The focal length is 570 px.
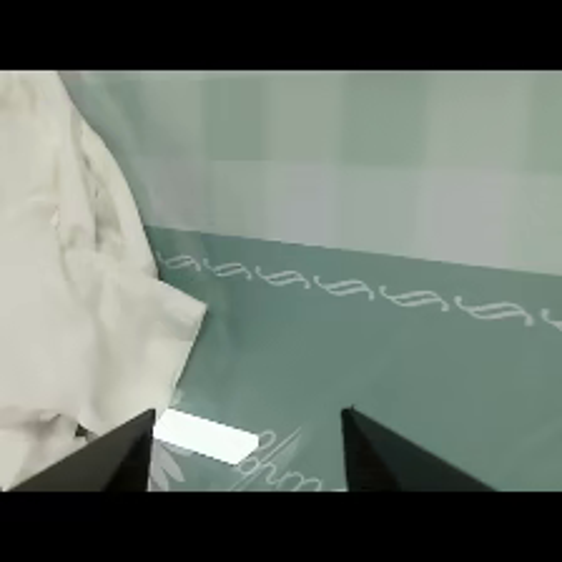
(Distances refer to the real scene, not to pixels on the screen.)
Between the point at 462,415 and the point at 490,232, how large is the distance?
86mm

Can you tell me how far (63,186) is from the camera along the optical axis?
0.367m

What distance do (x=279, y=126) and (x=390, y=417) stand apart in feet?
0.504

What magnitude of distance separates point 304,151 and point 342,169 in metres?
0.021

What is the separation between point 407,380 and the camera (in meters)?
0.278

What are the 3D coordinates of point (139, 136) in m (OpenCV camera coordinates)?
(-0.059, -0.100, 0.325)

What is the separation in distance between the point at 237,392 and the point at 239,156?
0.439ft

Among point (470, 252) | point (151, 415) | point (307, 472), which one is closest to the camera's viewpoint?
point (151, 415)

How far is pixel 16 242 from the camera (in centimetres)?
39.0

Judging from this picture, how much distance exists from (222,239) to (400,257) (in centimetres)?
9.9

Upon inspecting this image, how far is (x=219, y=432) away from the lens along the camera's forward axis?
0.351m

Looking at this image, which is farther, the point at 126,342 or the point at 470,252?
the point at 126,342

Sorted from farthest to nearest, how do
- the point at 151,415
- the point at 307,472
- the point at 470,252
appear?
the point at 307,472, the point at 470,252, the point at 151,415

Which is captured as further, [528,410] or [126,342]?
[126,342]

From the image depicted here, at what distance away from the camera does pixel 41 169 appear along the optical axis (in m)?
0.373

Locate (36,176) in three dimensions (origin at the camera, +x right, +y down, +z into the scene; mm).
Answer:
(-136, -89, 377)

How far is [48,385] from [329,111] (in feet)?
0.832

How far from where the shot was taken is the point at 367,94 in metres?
0.251

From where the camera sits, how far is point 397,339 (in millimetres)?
276

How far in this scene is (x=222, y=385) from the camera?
1.123 feet

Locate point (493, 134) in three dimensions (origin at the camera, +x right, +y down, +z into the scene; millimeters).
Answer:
(99, -71, 230)

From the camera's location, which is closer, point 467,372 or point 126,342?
point 467,372

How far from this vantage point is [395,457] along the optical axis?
0.500 feet
